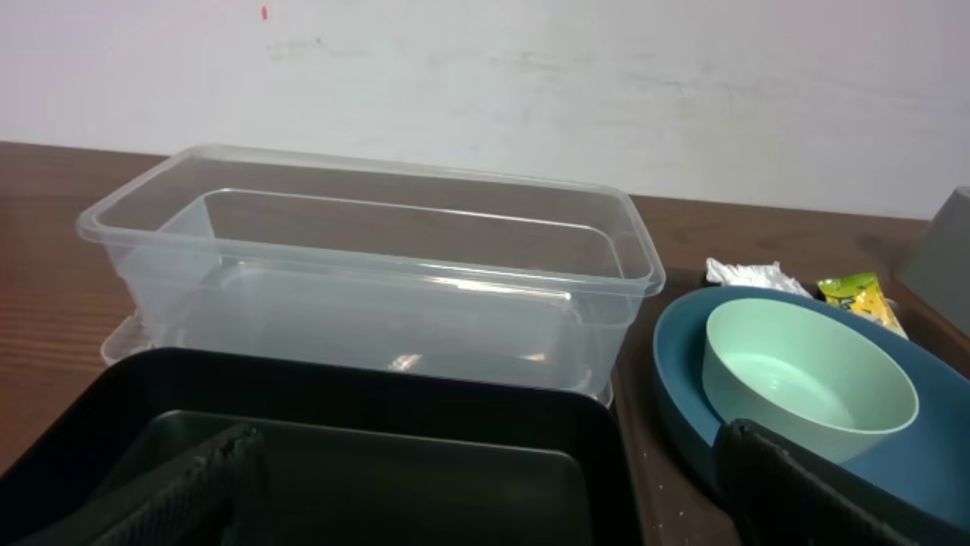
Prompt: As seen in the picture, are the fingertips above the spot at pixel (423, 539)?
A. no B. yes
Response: B

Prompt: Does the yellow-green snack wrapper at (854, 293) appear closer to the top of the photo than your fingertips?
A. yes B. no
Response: A

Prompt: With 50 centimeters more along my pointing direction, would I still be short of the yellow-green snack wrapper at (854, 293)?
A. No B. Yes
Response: A

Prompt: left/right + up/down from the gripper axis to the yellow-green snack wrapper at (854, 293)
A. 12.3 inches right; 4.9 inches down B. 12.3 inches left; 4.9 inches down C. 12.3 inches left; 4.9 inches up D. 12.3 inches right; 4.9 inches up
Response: A

